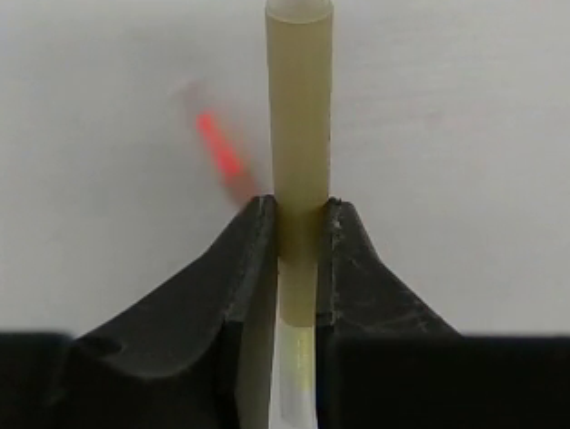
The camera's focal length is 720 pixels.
Input: Looking at this photo, what's the depth of the point at (57, 99)? Roughly is fine.
Output: approx. 28 centimeters
Input: What's the camera's distance to the point at (39, 59)? Roughly is fine.
Output: approx. 27 centimeters
Input: The point at (222, 349) and the point at (37, 149): which one is nearer to the camera?
Output: the point at (222, 349)
Input: how far is it the point at (57, 99) to the point at (37, 149)
Roughly is fine.
Output: approx. 2 centimeters
Input: Could you estimate how far the point at (122, 139) is from the camera? Roughly is fine.
Output: approx. 29 centimeters
Input: From the viewpoint of this shot, is the point at (206, 11) under 40 centimeters away? Write 1 for yes and 0 for no.
Output: 1
